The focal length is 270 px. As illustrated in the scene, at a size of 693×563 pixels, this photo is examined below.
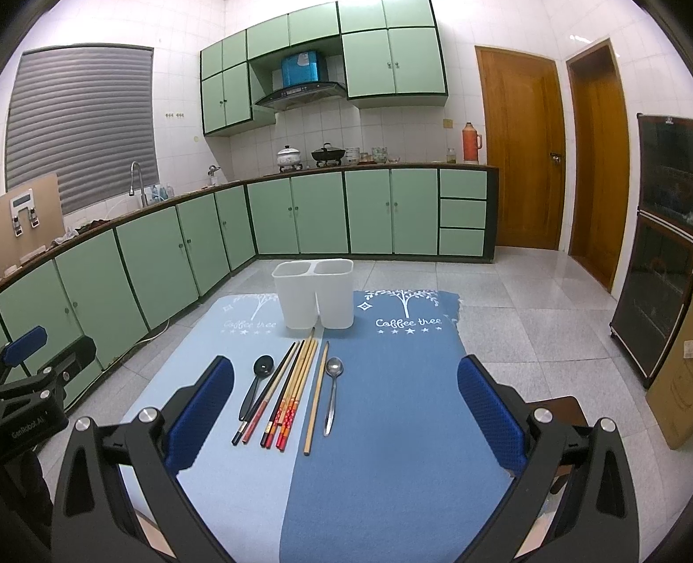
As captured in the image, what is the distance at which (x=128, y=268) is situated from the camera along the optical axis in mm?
1212

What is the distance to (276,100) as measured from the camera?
197.4 centimetres

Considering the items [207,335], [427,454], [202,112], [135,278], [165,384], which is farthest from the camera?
[202,112]

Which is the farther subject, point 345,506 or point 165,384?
point 165,384

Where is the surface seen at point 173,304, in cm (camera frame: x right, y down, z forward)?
(-116.6, 15.1, 155.5)

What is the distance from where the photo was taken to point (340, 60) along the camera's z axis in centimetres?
200.2

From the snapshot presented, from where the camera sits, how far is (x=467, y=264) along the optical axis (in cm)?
204.1

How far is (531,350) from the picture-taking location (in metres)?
1.07

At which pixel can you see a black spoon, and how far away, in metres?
[256, 383], 0.397 metres

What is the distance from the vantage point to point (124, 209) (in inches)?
59.84

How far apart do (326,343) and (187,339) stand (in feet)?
1.07

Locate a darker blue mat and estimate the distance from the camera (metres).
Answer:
(403,419), 0.329 metres

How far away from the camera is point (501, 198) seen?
2.23 m

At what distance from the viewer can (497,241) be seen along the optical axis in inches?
94.99

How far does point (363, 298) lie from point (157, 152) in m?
2.35

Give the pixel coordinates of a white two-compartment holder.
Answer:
[313, 295]

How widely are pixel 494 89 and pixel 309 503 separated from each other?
2928 mm

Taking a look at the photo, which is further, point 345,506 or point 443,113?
point 443,113

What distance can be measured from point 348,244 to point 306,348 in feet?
6.07

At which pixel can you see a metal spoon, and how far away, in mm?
[332, 392], 383 mm

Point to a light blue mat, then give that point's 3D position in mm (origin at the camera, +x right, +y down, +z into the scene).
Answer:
[221, 441], at (-173, 222, 300)

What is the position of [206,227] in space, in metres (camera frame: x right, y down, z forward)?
(-1.063, -0.411, 1.846)
